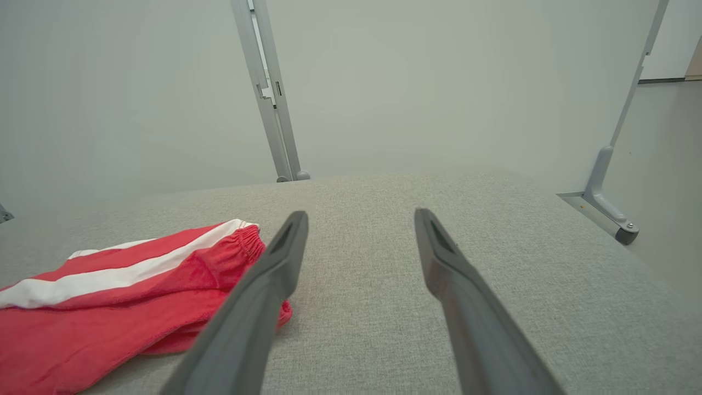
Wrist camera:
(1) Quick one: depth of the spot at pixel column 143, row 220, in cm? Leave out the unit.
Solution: 41.8
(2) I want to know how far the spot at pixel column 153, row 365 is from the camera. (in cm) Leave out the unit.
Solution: 21.9
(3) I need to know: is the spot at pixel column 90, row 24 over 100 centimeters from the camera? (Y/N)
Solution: N
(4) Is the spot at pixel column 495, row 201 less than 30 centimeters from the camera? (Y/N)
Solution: N
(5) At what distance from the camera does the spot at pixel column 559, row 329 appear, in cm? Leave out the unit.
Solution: 21.3
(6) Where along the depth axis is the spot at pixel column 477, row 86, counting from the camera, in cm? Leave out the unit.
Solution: 71.8
